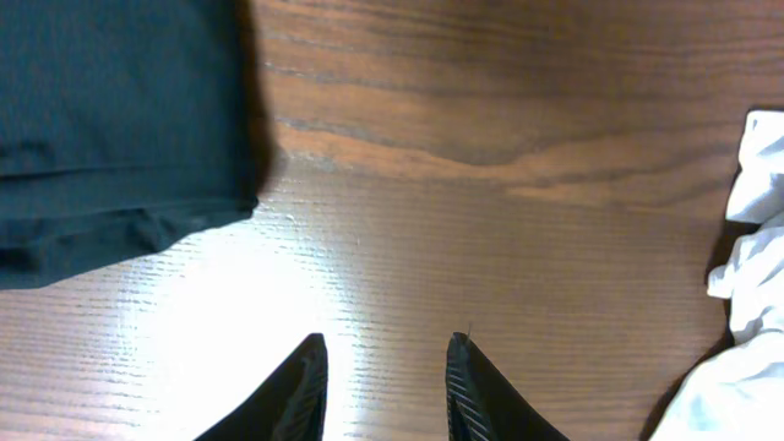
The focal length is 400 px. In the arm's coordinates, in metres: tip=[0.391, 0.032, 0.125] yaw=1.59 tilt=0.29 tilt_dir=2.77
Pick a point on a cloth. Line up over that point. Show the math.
Cloth: pixel (728, 403)
Spot straight below the gripper: (362, 242)
Error right in the image ≈ 0.230 m
Error up in the image ≈ -0.103 m
Image right, in the arm's axes = (cos(yaw), sin(yaw)) = (cos(1.59), sin(1.59)) = (-0.019, 1.000)
Image up, in the arm's axes = (-sin(yaw), cos(yaw)) = (-1.000, -0.019)
Move = error right × image right + error up × image up = 0.230 × (-0.019, 1.000) + (-0.103) × (-1.000, -0.019) = (0.099, 0.232) m
Goal = tip + move = (0.391, 0.032) + (0.099, 0.232) = (0.490, 0.264) m
Length of the move = √(0.099² + 0.232²) = 0.252 m
Lined up before moving (within 0.02 m)? 0.252 ≥ 0.02, so no
